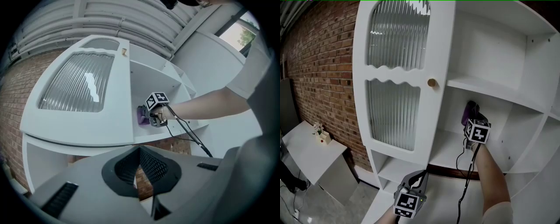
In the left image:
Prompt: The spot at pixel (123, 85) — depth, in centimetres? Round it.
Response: approx. 16 cm

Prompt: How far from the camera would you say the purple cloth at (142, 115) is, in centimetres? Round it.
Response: approx. 41 cm

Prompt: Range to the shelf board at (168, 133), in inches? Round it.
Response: approx. 7 in

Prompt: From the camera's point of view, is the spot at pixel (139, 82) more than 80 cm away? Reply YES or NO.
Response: NO

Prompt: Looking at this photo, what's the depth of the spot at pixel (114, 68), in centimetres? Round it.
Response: approx. 17 cm

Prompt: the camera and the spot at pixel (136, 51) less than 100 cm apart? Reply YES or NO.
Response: YES

